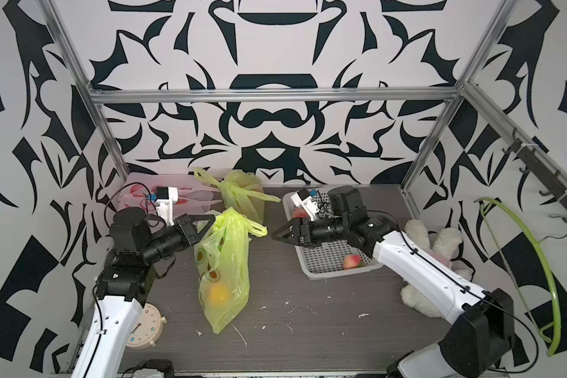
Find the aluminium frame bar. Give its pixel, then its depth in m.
(314, 94), 0.943 m
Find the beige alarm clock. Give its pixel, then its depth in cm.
(149, 324), 84.0 cm
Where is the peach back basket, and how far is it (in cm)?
(350, 261), 93.0 cm
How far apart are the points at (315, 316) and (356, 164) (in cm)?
64.7
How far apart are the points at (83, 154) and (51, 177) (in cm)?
17.1
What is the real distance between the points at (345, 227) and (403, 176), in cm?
79.4
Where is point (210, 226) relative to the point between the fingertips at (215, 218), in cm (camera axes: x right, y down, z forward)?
-0.9, 1.9, -1.3
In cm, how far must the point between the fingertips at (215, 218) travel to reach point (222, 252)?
8.2
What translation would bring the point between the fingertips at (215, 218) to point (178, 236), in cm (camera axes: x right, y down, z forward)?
-6.6, 3.7, -7.7
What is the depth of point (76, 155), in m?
0.92
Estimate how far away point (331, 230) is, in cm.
66.3
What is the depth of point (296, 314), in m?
0.89
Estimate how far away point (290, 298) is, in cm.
92.2
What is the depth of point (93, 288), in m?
0.50
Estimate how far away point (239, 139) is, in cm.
109.9
